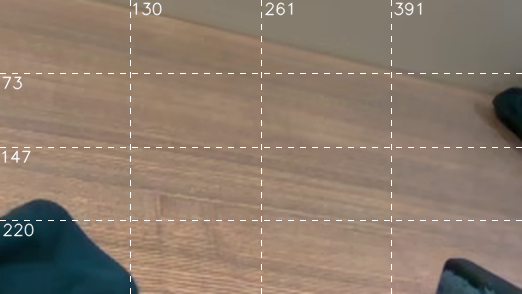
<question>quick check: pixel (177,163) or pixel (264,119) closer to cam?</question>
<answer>pixel (177,163)</answer>
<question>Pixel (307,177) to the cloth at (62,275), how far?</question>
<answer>around 228 mm</answer>
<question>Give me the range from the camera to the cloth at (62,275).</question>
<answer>around 286 mm</answer>
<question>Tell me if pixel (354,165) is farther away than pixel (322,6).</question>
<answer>no</answer>
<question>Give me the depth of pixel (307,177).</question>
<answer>around 471 mm</answer>
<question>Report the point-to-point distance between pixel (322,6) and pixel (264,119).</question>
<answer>around 190 mm</answer>
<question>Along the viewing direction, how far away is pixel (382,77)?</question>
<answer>around 681 mm</answer>
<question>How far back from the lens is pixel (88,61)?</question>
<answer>around 481 mm</answer>
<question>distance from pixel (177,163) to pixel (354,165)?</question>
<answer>around 159 mm</answer>
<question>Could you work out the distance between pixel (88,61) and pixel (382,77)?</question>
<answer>around 334 mm</answer>
